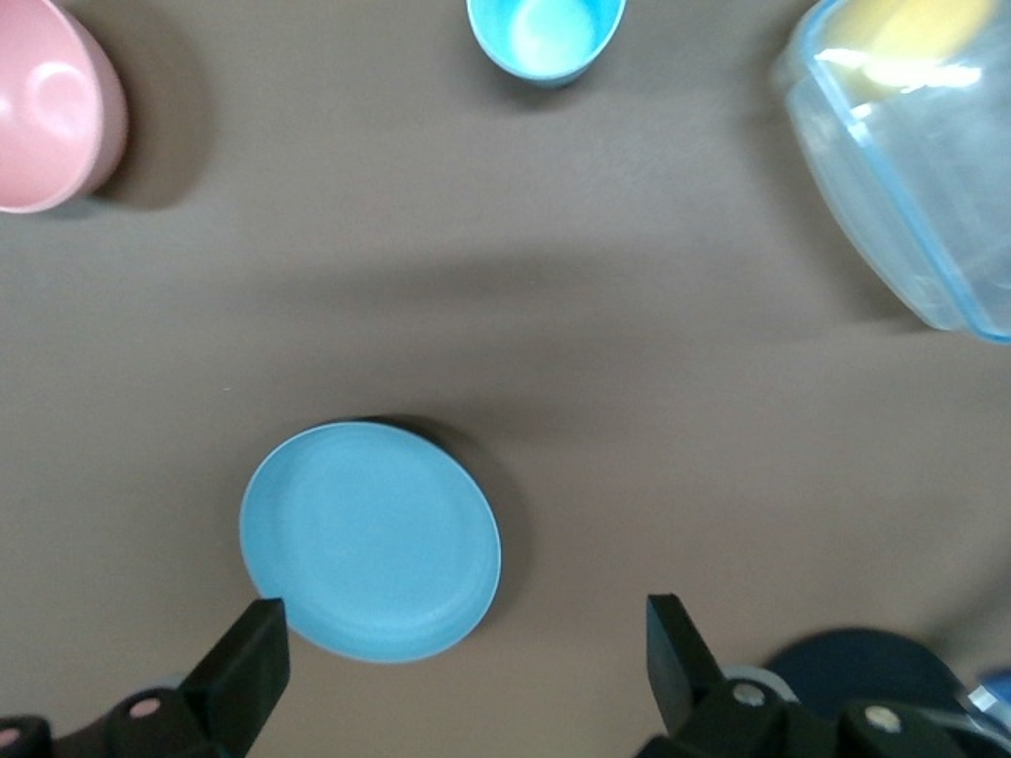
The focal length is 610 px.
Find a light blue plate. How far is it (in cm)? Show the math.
Position in the image: (367, 528)
Edge pixels: (283, 444), (461, 639)
Size in the image = sqrt((461 - 283)**2 + (639 - 444)**2) = 264 px
True size ~ 20.4 cm
Distance from the camera = focal length * true size / size in the image = 610 * 20.4 / 264 = 47.1 cm
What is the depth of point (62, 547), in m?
0.519
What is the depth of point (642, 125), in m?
0.382
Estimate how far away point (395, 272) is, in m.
0.423
